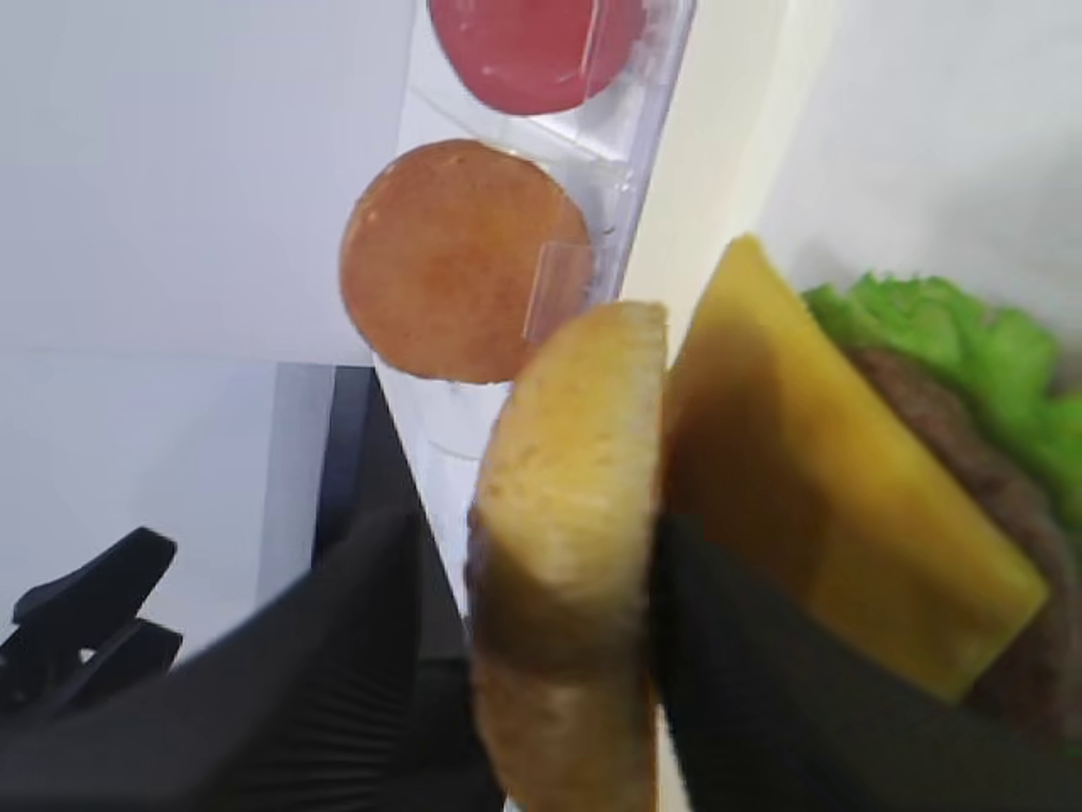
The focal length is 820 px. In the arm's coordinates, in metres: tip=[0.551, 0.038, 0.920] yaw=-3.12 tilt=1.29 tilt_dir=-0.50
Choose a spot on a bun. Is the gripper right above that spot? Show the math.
Bun: at (565, 643)
Spot straight below the gripper: (542, 550)
Error right in the picture ≈ 0.013 m
Error up in the picture ≈ -0.011 m
Picture right, in the arm's axes = (cos(yaw), sin(yaw)) = (cos(-3.12), sin(-3.12)) = (-1.000, -0.022)
Picture up, in the arm's axes = (-sin(yaw), cos(yaw)) = (0.022, -1.000)
Move = error right × picture right + error up × picture up = 0.013 × (-1.000, -0.022) + (-0.011) × (0.022, -1.000) = (-0.013, 0.011) m
New position = tip + move = (0.551, 0.038) + (-0.013, 0.011) = (0.538, 0.049) m
Length of the move = √((-0.013)² + 0.011²) = 0.017 m
Lined up (within 0.02 m)? 0.017 < 0.02, so yes
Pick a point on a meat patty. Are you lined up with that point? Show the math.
Meat patty: at (983, 472)
Spot straight below the gripper: (542, 550)
Error right in the picture ≈ 0.027 m
Error up in the picture ≈ 0.011 m
Picture right, in the arm's axes = (cos(yaw), sin(yaw)) = (cos(-3.12), sin(-3.12)) = (-1.000, -0.022)
Picture up, in the arm's axes = (-sin(yaw), cos(yaw)) = (0.022, -1.000)
Move = error right × picture right + error up × picture up = 0.027 × (-1.000, -0.022) + 0.011 × (0.022, -1.000) = (-0.027, -0.012) m
New position = tip + move = (0.551, 0.038) + (-0.027, -0.012) = (0.524, 0.026) m
Length of the move = √((-0.027)² + (-0.012)²) = 0.030 m
Lined up (within 0.02 m)? 0.030 ≥ 0.02, so no
